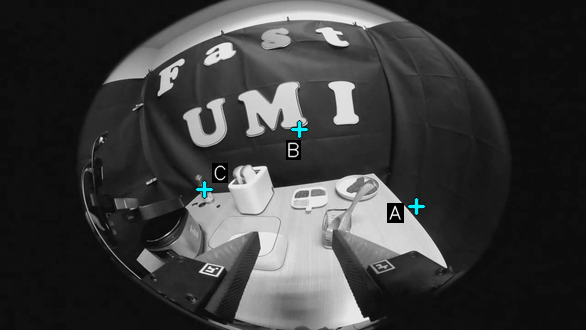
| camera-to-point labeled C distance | 0.70 meters |
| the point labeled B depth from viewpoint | 0.80 meters |
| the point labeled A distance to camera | 0.75 meters |
